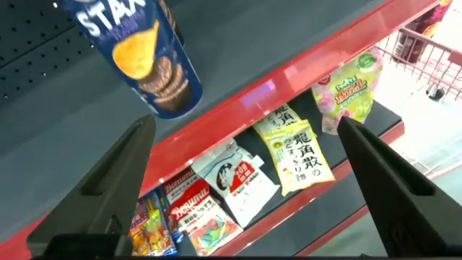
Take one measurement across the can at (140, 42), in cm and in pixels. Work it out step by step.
Actual size ≈ 6.2 cm
Endpoints: (113, 66), (167, 20)
Size in the image = √((167 − 113)² + (66 − 20)²) = 71 px
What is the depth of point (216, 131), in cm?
27.3
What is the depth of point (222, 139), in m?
0.279
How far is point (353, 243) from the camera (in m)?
0.942
